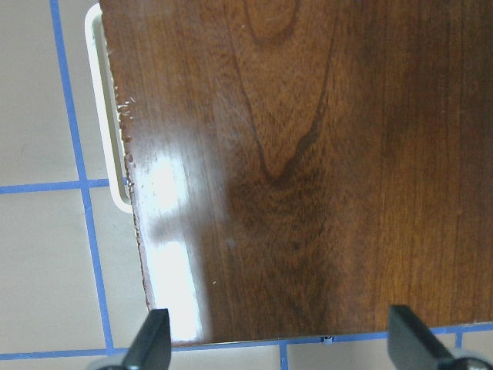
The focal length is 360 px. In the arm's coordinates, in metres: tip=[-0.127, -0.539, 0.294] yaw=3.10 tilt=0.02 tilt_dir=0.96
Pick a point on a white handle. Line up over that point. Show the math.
White handle: at (95, 36)
Spot straight below the gripper: (269, 254)
Offset right in the picture ≈ -0.130 m
Offset up in the picture ≈ 0.159 m
Picture right, in the arm's axes = (cos(yaw), sin(yaw)) = (cos(3.10), sin(3.10)) = (-0.999, 0.042)
Picture up, in the arm's axes = (-sin(yaw), cos(yaw)) = (-0.042, -0.999)
Move = offset right × picture right + offset up × picture up = -0.130 × (-0.999, 0.042) + 0.159 × (-0.042, -0.999) = (0.123, -0.164) m
New position = tip + move = (-0.127, -0.539) + (0.123, -0.164) = (-0.004, -0.703) m
Distance to move = √(0.123² + (-0.164)²) = 0.205 m
Lined up already (within 0.02 m)? 0.205 ≥ 0.02, so no
